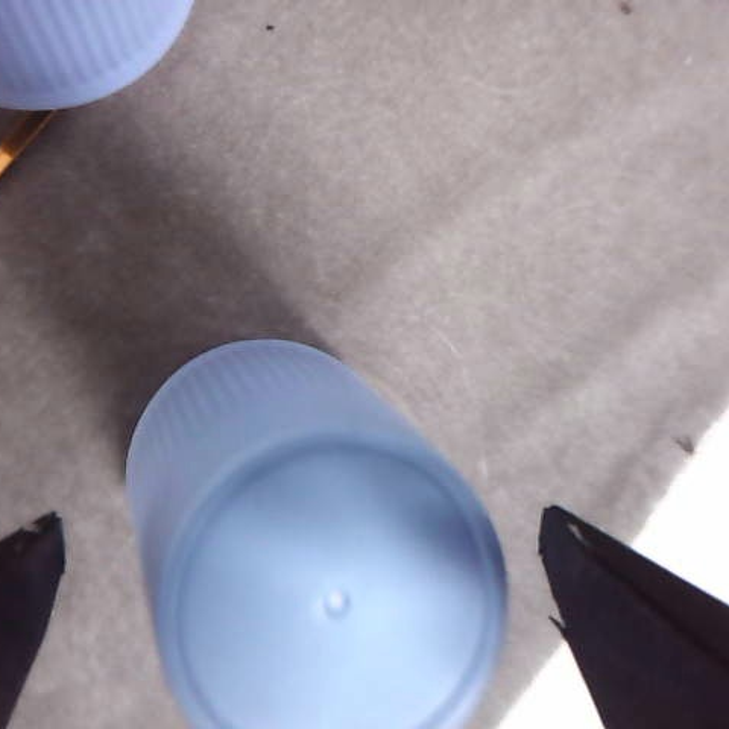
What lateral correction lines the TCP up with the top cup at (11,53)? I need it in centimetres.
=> About 6.8 centimetres left, I think.
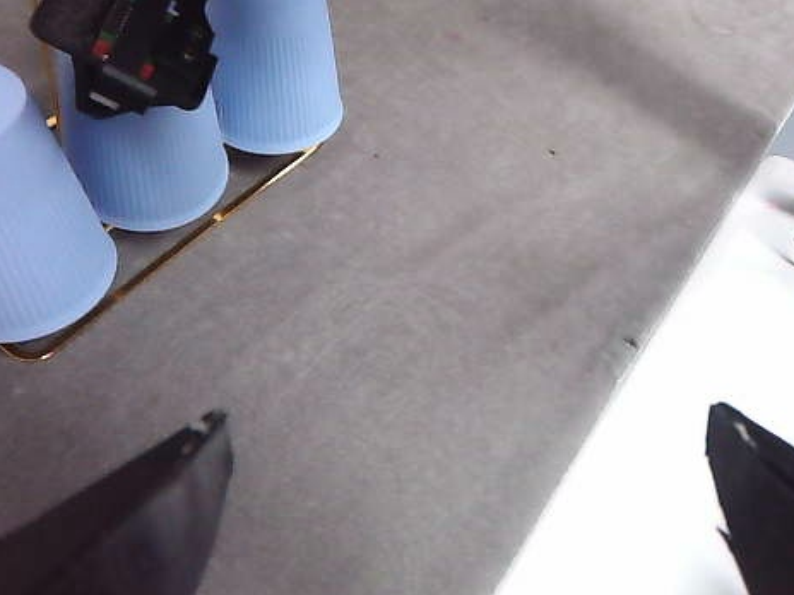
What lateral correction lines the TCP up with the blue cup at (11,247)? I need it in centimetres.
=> About 19.4 centimetres left, I think.
